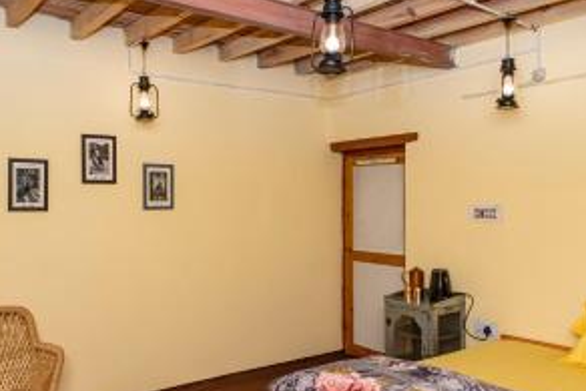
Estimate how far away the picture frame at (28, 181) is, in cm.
375.0
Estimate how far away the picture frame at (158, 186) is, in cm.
432.8
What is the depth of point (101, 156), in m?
4.039
